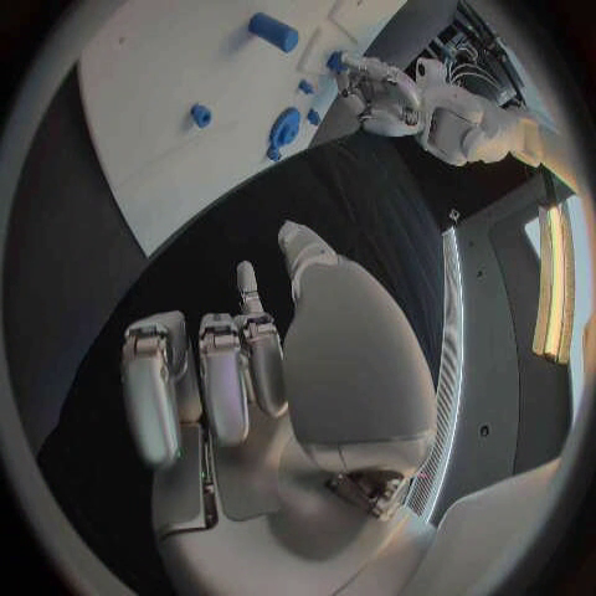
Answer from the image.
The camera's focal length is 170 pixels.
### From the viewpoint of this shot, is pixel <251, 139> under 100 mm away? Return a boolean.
False

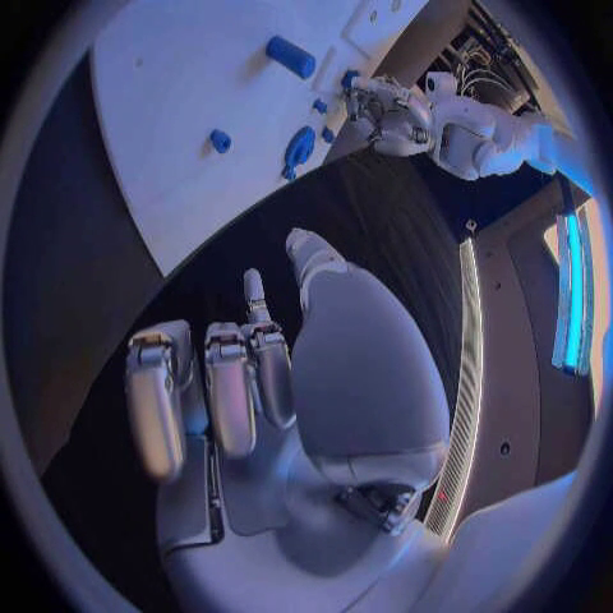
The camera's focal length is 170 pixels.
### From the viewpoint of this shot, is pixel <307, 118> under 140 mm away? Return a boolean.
False

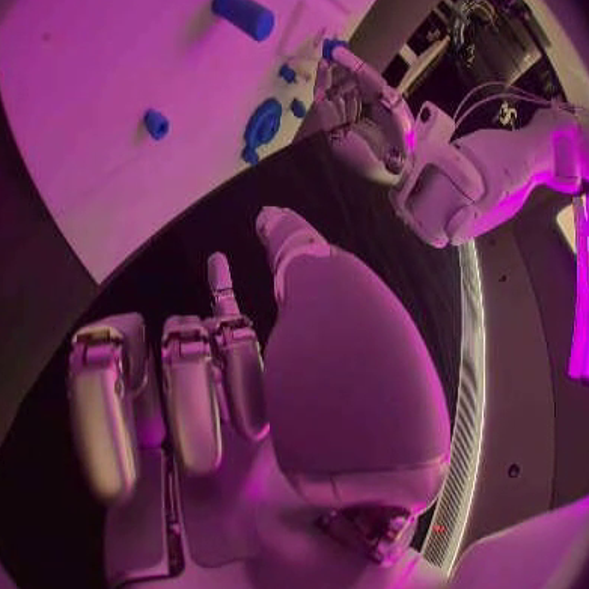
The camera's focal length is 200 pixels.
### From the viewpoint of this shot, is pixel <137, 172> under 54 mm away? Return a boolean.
False

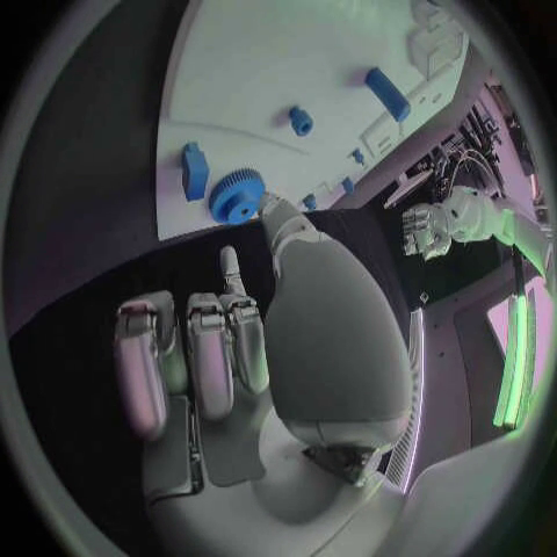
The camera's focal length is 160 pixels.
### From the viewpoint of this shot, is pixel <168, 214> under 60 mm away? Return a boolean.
False

